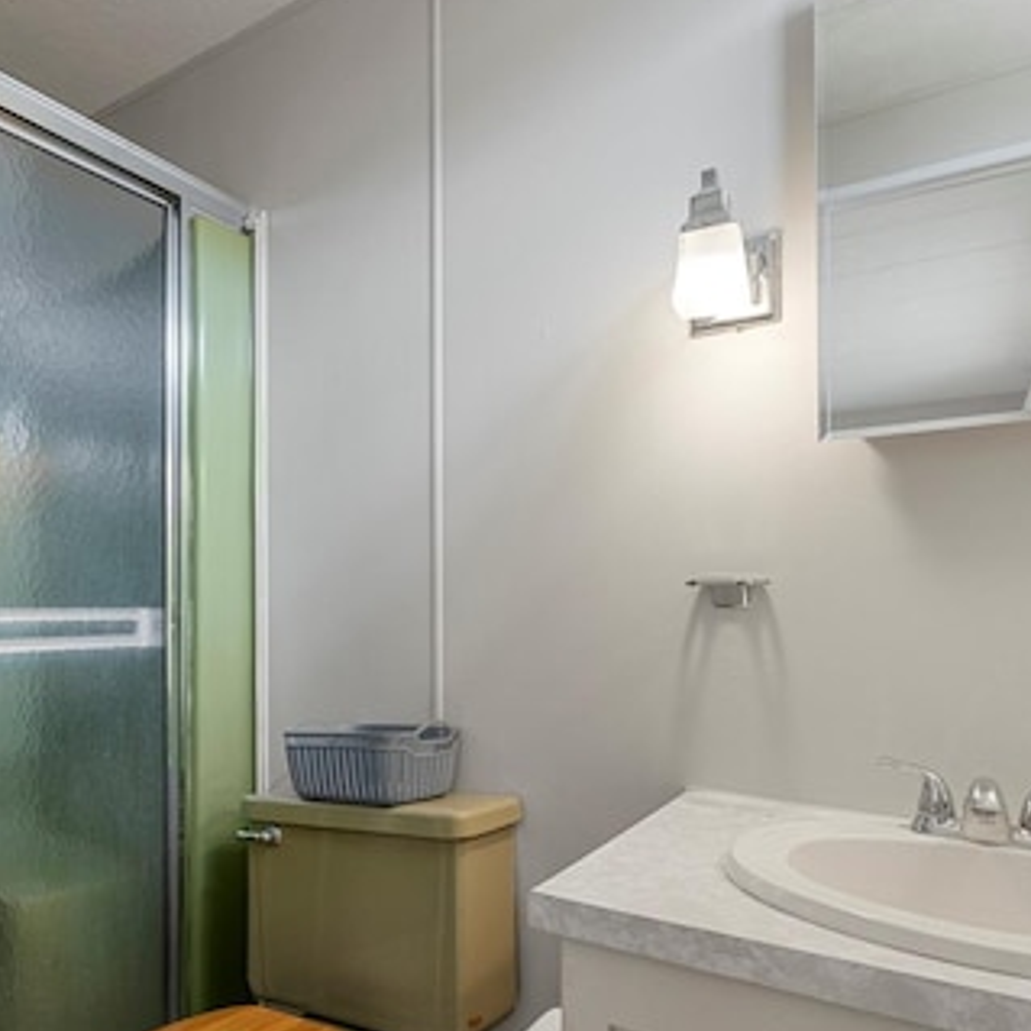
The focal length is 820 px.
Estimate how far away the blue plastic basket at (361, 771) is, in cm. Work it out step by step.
Edge pixels: (286, 765), (458, 765)
Actual size: about 30.6 cm
Size in pixels = 458 - 286 = 172 px
Depth = focal length * actual size / size in pixels = 820 * 30.6 / 172 = 145.9 cm
